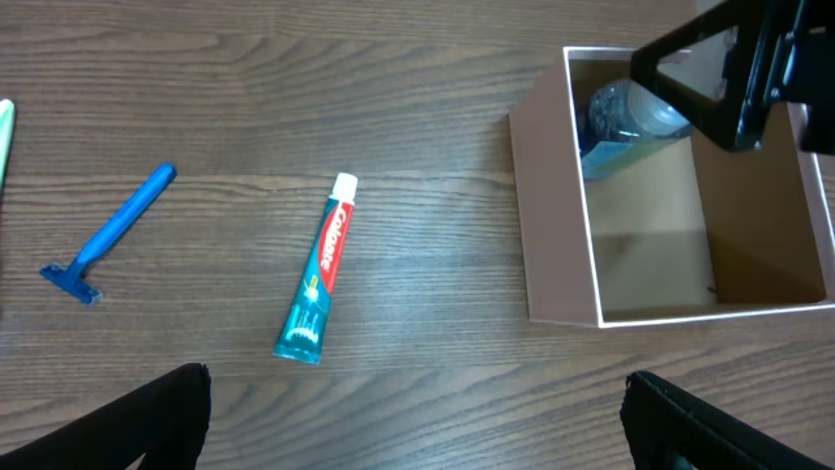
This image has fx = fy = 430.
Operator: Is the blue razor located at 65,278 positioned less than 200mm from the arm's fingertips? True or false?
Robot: false
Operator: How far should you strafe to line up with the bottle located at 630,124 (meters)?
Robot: right 0.138m
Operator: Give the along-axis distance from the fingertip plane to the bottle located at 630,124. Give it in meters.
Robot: 0.207m
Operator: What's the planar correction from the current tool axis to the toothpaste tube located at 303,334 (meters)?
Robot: left 0.085m, down 0.131m
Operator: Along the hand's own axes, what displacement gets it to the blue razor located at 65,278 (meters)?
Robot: left 0.248m, down 0.084m, forward 0.180m
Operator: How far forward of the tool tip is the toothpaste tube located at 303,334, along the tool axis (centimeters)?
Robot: 17.8cm
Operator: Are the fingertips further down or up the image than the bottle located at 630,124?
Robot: down
